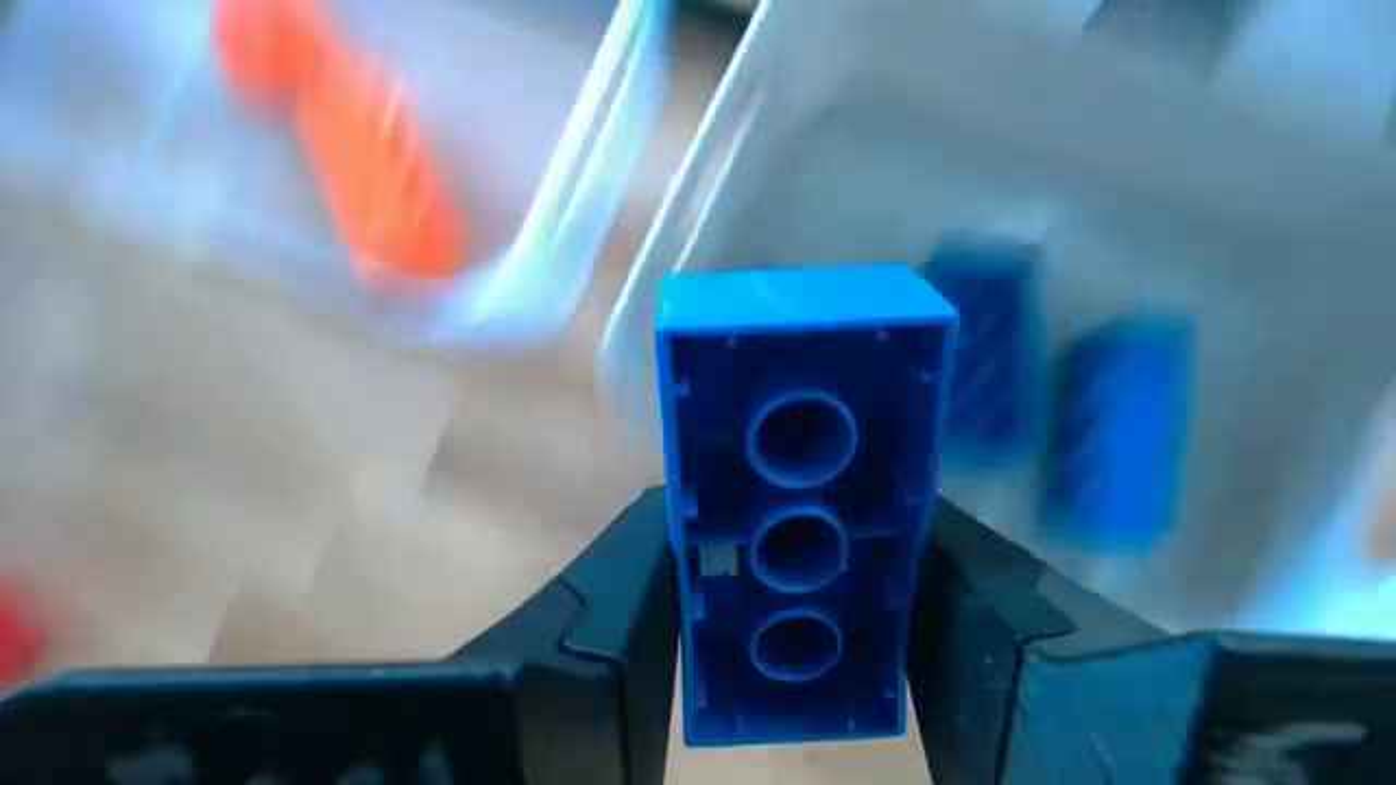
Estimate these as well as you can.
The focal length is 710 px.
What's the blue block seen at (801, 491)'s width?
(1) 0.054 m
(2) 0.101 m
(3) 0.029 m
3
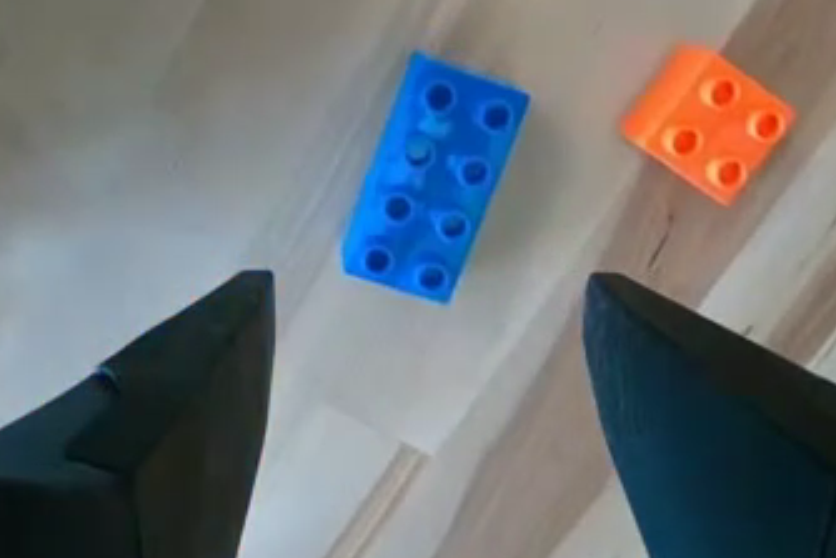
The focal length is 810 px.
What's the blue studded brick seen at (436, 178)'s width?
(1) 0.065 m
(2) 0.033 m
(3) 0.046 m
2
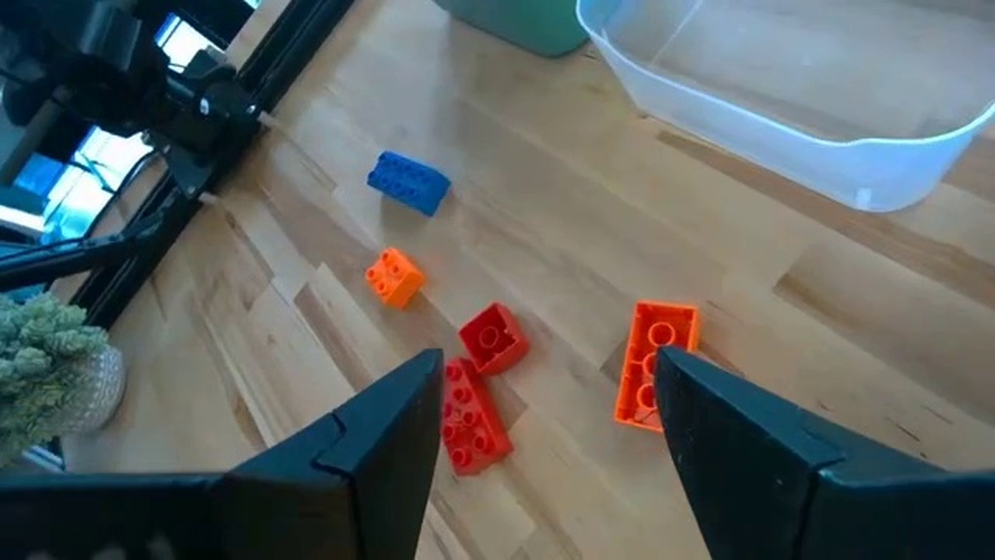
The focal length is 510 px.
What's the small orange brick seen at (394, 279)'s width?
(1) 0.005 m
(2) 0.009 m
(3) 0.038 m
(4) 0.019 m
3
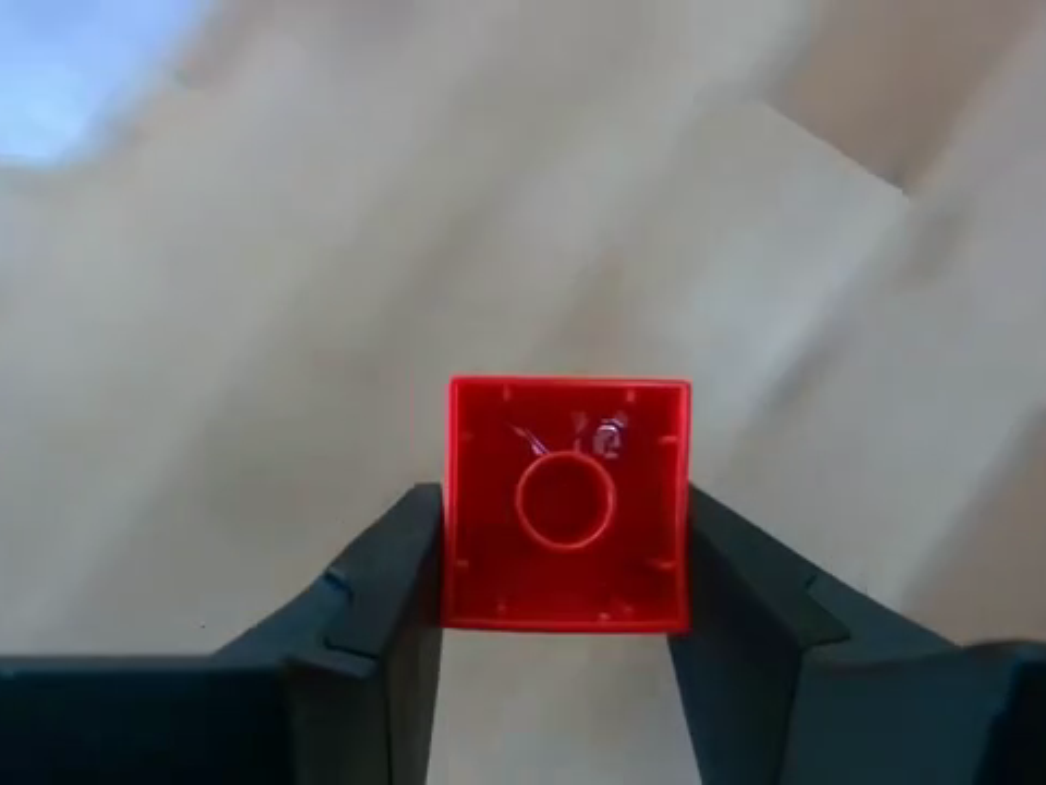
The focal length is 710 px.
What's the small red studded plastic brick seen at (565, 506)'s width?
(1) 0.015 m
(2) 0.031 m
2
